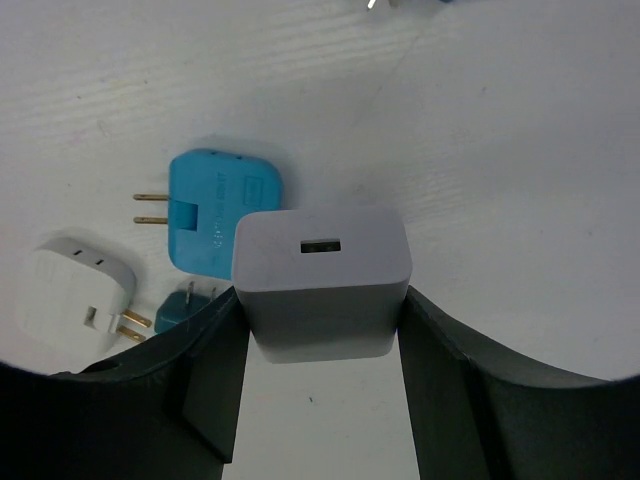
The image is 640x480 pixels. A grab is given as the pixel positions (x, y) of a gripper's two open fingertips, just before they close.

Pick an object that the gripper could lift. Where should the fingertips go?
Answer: [[27, 242], [140, 347]]

